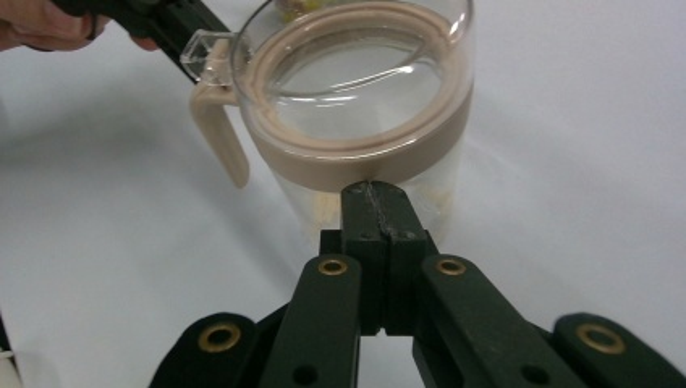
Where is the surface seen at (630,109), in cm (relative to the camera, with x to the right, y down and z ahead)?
(16.5, -4.9, 20.1)

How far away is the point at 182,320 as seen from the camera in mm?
179

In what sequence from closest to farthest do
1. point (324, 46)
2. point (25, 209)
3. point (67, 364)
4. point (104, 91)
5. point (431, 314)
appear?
point (431, 314), point (324, 46), point (67, 364), point (25, 209), point (104, 91)

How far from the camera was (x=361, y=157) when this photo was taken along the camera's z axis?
9.9 cm

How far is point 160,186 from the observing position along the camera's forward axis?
23.3 centimetres

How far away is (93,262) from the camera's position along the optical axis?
21.0 centimetres

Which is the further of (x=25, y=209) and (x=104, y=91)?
(x=104, y=91)

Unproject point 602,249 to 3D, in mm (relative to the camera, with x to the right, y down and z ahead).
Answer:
(120, 26, 160)

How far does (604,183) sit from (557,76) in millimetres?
84

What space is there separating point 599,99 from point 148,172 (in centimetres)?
29.4

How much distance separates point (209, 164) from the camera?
0.237 m

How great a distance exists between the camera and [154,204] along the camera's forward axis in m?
0.226

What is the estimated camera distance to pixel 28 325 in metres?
0.195

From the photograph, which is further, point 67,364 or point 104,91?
point 104,91

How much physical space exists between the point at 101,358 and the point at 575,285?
0.755 ft

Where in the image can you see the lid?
[356, 89]

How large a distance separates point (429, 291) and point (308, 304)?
0.076 ft

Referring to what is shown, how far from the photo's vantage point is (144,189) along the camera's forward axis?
0.235 meters
